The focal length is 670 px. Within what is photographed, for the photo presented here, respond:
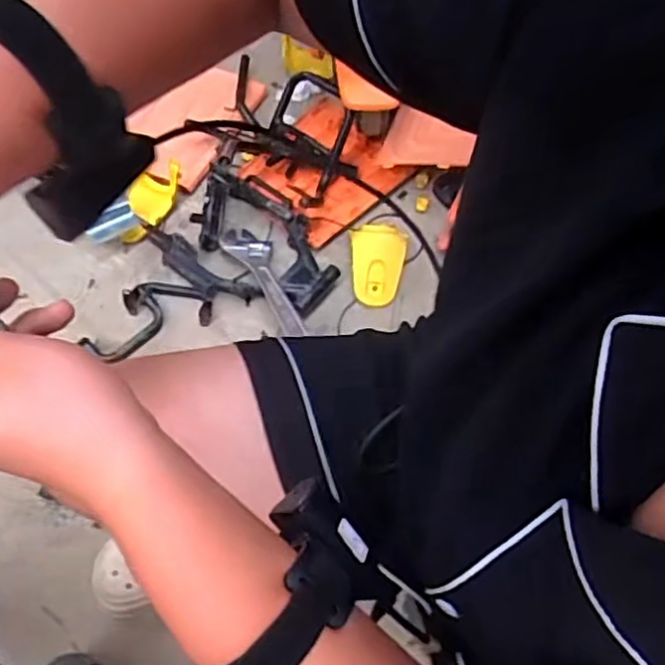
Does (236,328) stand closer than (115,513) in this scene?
No

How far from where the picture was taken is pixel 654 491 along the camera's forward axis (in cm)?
26.5

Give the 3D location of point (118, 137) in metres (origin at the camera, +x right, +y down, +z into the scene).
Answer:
(-0.108, -0.098, 0.335)

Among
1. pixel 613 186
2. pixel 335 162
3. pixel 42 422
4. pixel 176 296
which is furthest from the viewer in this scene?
pixel 335 162

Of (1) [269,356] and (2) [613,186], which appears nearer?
(2) [613,186]

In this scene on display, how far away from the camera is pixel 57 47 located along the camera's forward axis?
0.924 ft

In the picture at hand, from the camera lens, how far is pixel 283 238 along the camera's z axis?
123.3 centimetres

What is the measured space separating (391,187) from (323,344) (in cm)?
80.7

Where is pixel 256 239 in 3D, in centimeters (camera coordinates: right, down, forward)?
(-13.8, -17.1, 122.5)

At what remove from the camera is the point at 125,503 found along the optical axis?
29.9 cm

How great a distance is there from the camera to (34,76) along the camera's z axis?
0.917ft

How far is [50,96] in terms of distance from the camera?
290mm

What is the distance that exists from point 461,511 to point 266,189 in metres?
1.04

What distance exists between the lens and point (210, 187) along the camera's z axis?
1258mm

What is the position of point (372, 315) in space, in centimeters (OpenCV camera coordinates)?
(7.0, -3.0, 118.0)

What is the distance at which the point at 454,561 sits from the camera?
1.229ft

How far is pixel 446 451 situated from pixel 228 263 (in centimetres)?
90.9

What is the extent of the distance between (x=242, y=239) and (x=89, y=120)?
0.91m

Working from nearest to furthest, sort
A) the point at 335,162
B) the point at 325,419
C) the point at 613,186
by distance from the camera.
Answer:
the point at 613,186, the point at 325,419, the point at 335,162

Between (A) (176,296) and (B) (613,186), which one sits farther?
(A) (176,296)

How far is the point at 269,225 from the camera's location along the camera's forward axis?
4.106 feet

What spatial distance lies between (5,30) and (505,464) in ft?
0.98

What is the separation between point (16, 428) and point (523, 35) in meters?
0.26
